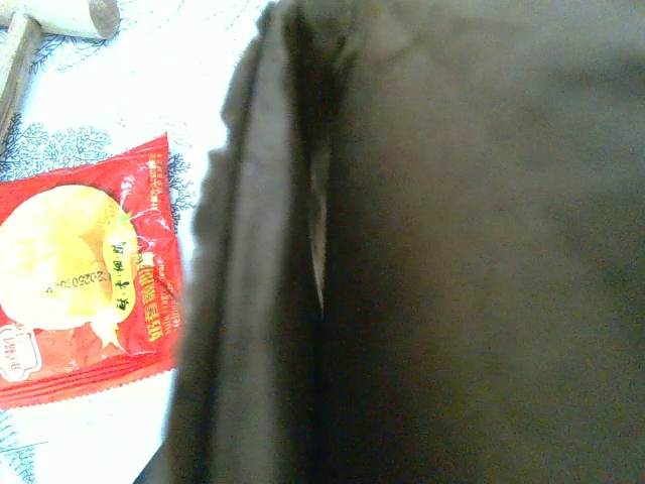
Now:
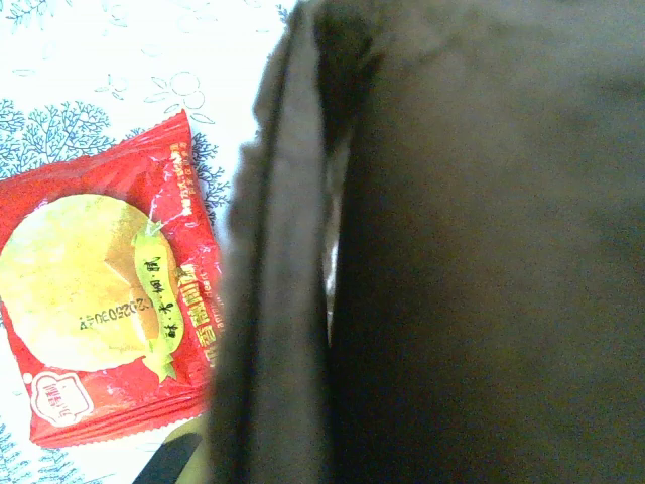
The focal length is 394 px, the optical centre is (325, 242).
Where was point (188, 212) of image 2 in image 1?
[155, 207]
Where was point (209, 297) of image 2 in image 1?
[161, 281]
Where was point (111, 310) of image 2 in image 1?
[75, 278]
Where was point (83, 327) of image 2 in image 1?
[49, 290]
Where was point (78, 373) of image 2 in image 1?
[35, 330]
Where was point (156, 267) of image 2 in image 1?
[121, 250]
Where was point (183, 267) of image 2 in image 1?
[144, 254]
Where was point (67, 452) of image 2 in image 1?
[11, 414]
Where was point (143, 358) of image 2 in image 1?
[92, 323]
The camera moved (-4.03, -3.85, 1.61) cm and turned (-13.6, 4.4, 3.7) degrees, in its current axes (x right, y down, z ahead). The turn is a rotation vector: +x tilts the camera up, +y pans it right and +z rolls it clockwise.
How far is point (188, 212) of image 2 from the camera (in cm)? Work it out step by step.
In image 1: (155, 207)
Lens distortion: small
Corrected for the turn = (155, 207) rotated by (13.6, -4.4, -3.7) degrees = (103, 119)
Shift in y = 119 - 212 = -93 px
Pixels from centre = 119 - 242 = -123 px
Depth = (focal length * move down - pixels from centre * move ahead) / shift = (394 * (-3.85) - (-123) * 1.61) / (-93) = (-1516.9 - (-198.03)) / (-93) = -1318.87 / (-93) = 14.2 cm
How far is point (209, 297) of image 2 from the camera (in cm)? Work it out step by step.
In image 1: (161, 281)
Lens distortion: small
Corrected for the turn = (161, 281) rotated by (13.6, -4.4, -3.7) degrees = (124, 199)
Shift in y = 199 - 297 = -98 px
Pixels from centre = 199 - 242 = -43 px
Depth = (focal length * move down - pixels from centre * move ahead) / shift = (394 * (-3.85) - (-43) * 1.61) / (-98) = (-1516.9 - (-69.23)) / (-98) = -1447.67 / (-98) = 14.8 cm
